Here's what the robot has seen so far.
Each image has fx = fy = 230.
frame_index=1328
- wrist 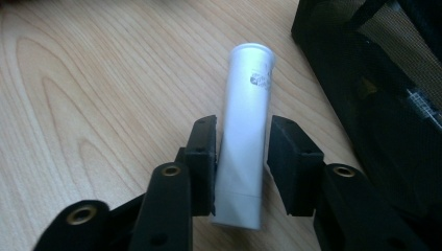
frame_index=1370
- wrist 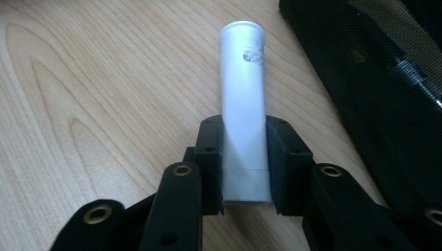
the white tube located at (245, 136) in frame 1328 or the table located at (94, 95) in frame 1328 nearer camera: the white tube
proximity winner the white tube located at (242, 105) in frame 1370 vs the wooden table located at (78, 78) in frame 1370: the white tube
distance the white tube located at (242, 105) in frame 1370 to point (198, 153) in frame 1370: 3 centimeters
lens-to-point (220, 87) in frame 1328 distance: 14 centimeters
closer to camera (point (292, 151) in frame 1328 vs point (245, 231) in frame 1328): point (292, 151) in frame 1328
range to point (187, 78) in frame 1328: 14 centimeters
